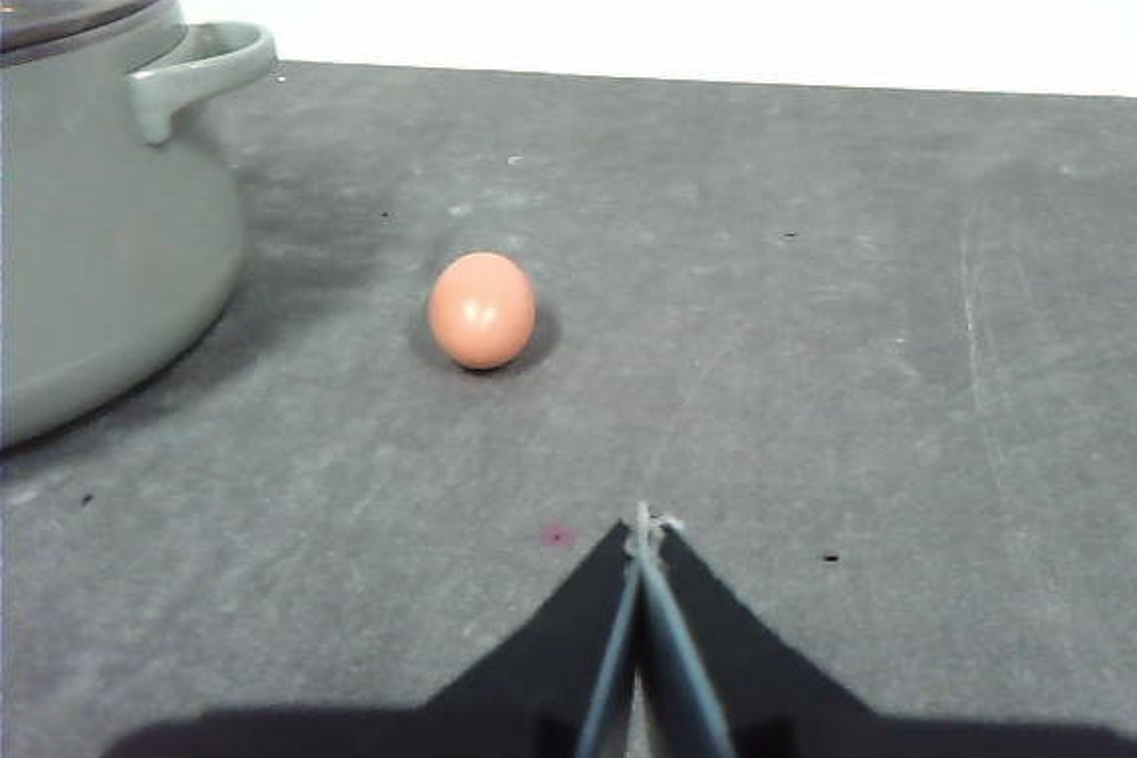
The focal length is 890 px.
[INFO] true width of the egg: 4 cm
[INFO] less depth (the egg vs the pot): the pot
